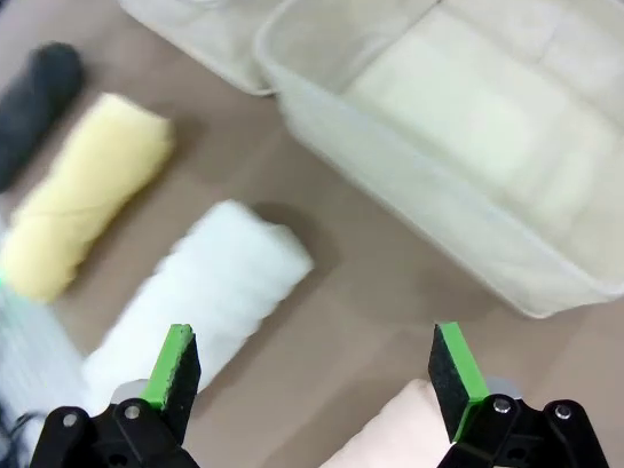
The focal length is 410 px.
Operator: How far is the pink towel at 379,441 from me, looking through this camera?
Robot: Close to 25.3 centimetres.
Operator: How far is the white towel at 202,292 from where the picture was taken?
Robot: Around 28.8 centimetres.
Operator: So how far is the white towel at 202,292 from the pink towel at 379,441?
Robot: 16.2 centimetres
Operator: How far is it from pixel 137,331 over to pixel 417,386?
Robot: About 20.8 centimetres.
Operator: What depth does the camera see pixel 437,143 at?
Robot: The camera is 34.6 centimetres from pixel 437,143.
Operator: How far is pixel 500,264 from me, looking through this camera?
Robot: The camera is 25.8 centimetres from pixel 500,264.
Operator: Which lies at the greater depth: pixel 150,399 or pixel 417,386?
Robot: Pixel 417,386 is farther.
